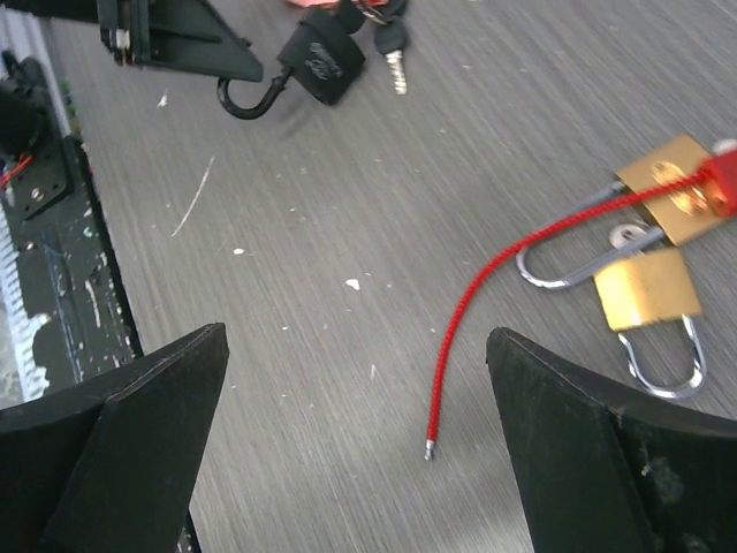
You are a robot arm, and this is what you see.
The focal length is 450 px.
Going straight from the key @ (389, 37) to the brass padlock @ (646, 288) covers twenty-seven centimetres.
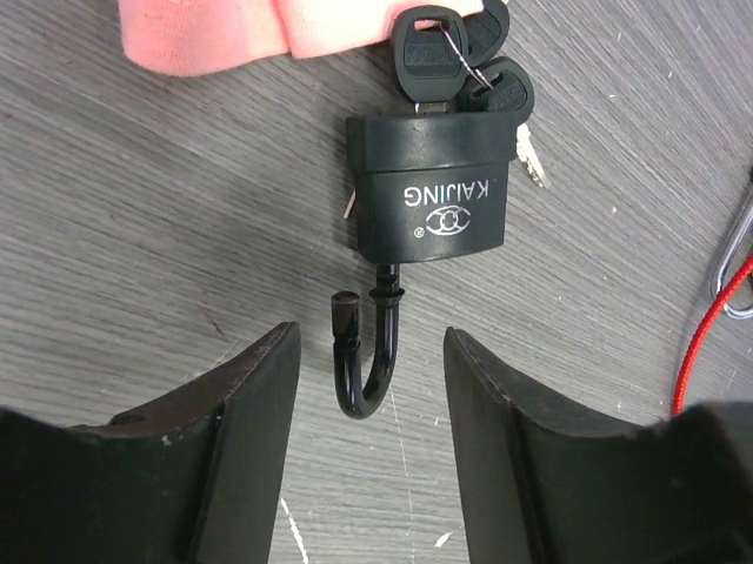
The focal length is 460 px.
Going straight from the lock @ (430, 173) to the black-headed key @ (430, 69) covers three centimetres.
